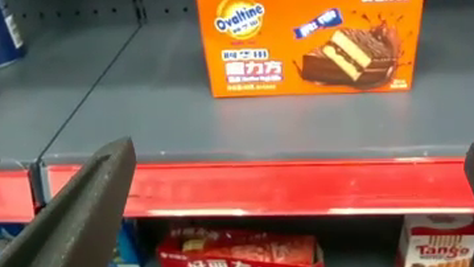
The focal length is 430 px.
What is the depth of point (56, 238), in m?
0.085
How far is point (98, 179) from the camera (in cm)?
10.2
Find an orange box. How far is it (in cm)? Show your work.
Location: (310, 27)
Edge pixels: (202, 35), (420, 23)
Apparent span = √((420 − 202)² + (35 − 23)²) = 218 px
Actual span ≈ 17.6 cm
Distance from the camera = focal length × actual span ÷ apparent span = 430 × 17.6 ÷ 218 = 34.7 cm
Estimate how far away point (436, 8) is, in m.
0.543
